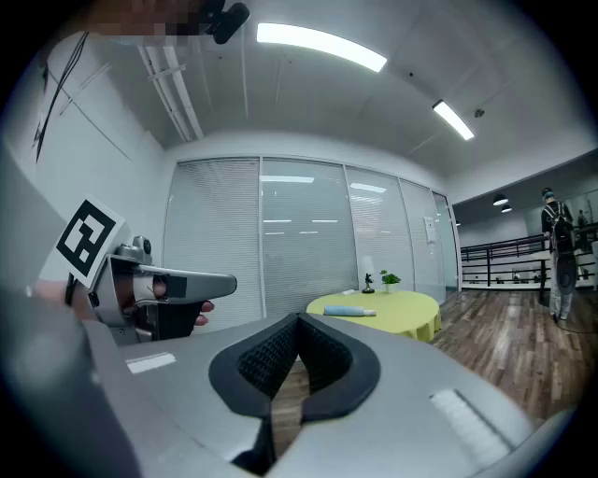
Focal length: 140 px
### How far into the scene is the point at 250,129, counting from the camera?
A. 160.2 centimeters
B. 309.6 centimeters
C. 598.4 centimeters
A.

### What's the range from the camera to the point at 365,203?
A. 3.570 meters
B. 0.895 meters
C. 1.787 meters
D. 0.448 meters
C.

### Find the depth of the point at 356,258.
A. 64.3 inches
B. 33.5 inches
A.

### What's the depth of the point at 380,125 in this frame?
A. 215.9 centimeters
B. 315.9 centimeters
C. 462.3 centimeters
A.

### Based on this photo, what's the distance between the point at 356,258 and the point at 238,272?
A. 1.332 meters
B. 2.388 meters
A.

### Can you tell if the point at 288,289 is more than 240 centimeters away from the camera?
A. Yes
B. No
B.

